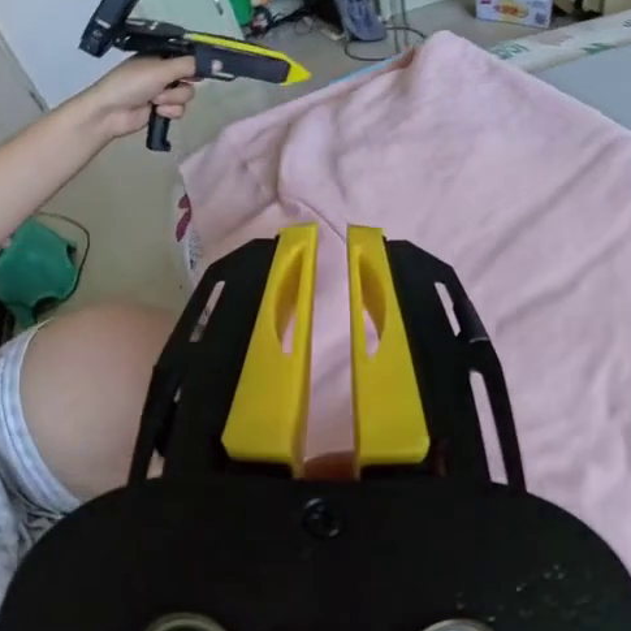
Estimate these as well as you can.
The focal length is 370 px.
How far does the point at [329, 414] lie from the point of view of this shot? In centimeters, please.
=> 23.7 cm
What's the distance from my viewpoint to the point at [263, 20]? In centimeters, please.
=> 188.9 cm
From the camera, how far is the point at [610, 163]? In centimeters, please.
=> 22.5 cm
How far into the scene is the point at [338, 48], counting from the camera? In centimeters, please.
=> 161.0 cm
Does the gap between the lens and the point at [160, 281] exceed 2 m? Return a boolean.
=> false
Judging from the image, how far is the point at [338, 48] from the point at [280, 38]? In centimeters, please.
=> 54.2 cm
